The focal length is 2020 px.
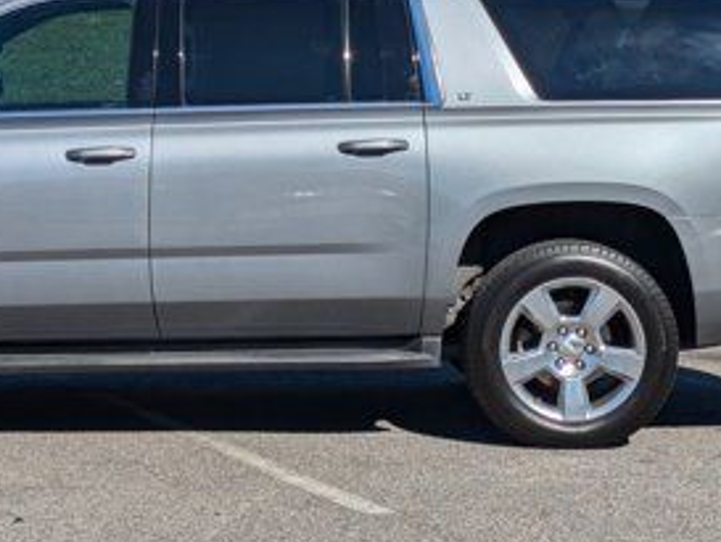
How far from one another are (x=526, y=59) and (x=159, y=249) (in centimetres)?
168

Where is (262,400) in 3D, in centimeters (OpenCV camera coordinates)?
(-46, 60, 940)

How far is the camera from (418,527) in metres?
6.77

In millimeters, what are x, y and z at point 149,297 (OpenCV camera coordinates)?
(-833, 105, 7933)

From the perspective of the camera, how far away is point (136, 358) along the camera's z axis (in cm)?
799

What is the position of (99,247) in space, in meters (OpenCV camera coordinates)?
(-1.03, -0.09, 7.90)

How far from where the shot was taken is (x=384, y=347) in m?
8.14

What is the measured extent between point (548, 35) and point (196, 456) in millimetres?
2218

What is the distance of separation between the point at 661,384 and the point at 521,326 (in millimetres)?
590

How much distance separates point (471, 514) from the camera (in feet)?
22.9

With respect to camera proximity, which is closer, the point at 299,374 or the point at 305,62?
the point at 305,62

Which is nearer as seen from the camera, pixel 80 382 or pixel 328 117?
pixel 328 117

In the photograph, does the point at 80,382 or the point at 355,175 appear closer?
the point at 355,175

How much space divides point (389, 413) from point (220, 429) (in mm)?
864

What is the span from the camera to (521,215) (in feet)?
27.1

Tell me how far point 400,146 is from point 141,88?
1075mm

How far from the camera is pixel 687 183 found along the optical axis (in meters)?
8.14

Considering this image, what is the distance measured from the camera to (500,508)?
707 centimetres

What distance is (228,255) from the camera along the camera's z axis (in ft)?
26.0

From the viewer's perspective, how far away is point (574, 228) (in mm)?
8366

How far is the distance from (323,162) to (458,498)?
150cm
